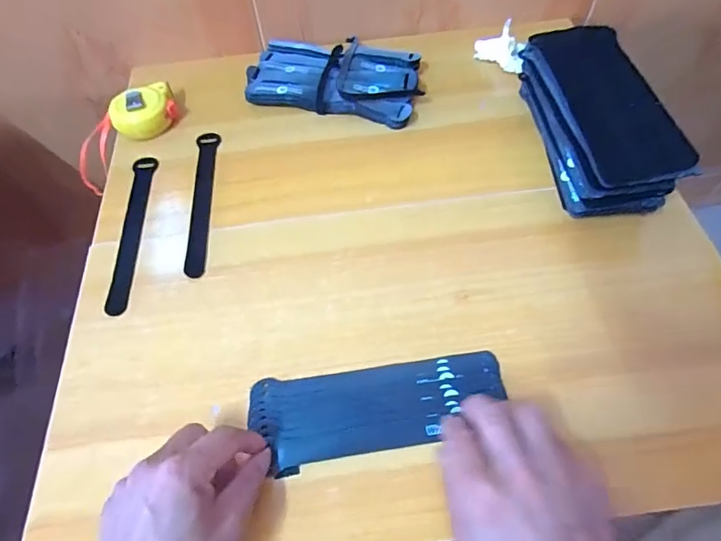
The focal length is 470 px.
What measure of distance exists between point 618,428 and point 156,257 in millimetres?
436

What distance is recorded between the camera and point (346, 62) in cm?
57.3

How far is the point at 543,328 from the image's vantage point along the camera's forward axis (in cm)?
41.0

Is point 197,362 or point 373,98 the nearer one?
point 197,362

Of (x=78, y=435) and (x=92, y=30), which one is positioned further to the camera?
(x=92, y=30)

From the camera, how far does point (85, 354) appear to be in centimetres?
40.8

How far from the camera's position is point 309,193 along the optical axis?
0.529 meters

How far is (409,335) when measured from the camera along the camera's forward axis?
16.64 inches

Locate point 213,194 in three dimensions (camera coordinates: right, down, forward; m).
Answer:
(-0.158, -0.082, 0.504)

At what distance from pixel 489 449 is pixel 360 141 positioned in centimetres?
38.5

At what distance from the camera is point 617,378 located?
387mm

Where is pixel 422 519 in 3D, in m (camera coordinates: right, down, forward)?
(0.043, 0.173, 0.326)

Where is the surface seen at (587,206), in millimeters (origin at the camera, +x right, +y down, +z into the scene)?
(211, -59, 436)

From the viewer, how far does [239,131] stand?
553 millimetres

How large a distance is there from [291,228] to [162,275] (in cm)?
13.4

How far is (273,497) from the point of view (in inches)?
13.51

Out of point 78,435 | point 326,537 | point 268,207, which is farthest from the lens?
point 268,207

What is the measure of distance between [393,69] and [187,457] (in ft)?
1.574

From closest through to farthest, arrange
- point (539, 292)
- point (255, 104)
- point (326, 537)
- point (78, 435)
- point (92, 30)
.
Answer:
point (326, 537)
point (78, 435)
point (539, 292)
point (255, 104)
point (92, 30)

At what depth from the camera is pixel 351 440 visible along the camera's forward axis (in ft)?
1.193

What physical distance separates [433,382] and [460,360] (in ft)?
0.097

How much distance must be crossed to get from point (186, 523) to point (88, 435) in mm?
156

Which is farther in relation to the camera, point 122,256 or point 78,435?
point 122,256
